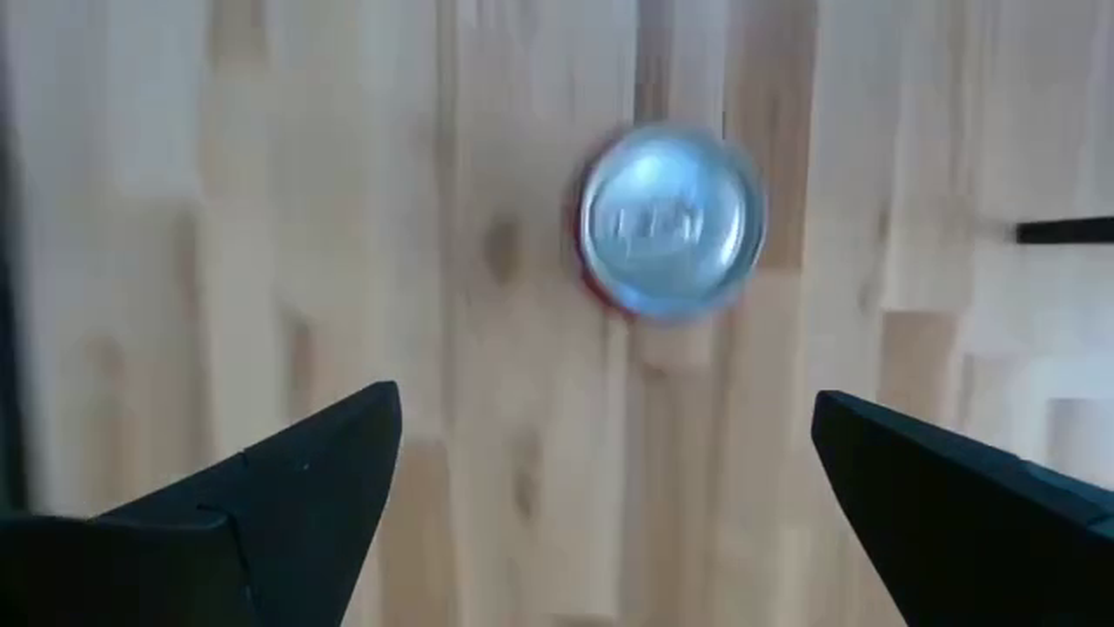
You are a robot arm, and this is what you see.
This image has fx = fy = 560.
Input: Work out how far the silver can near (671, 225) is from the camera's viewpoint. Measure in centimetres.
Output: Maybe 28.5cm.
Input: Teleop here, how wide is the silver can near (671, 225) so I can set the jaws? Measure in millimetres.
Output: 95mm
